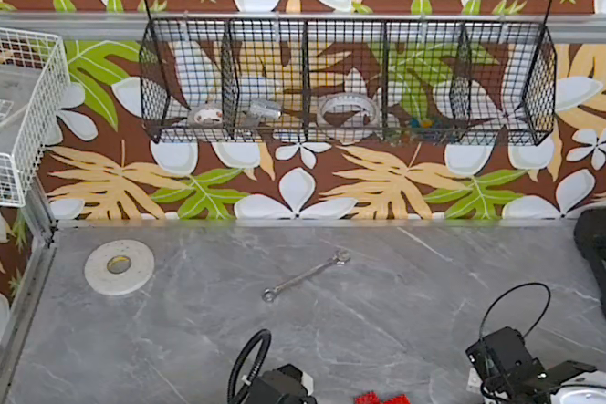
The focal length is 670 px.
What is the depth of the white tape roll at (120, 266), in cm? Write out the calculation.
Edges: (84, 266), (157, 266)
True size ≈ 12.7 cm
Size in pixels = 157 - 84 = 73 px
Distance from the camera = focal length · true size / size in pixels = 670 · 12.7 / 73 = 116.6 cm
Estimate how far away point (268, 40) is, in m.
0.95
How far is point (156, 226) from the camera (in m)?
1.26
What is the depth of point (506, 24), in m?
0.93
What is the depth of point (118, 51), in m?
0.99
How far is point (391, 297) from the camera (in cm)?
113.2
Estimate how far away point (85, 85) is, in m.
1.04
